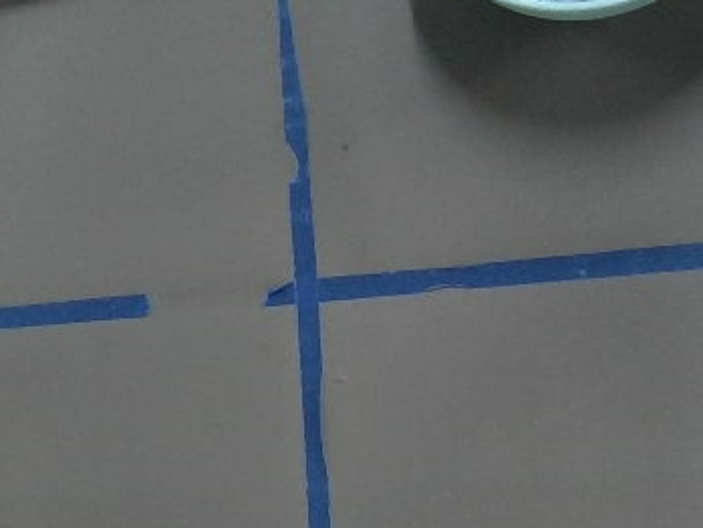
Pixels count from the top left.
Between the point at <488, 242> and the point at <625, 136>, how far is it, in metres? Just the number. 0.066
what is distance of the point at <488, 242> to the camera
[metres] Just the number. 0.364
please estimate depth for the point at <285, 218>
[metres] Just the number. 0.392
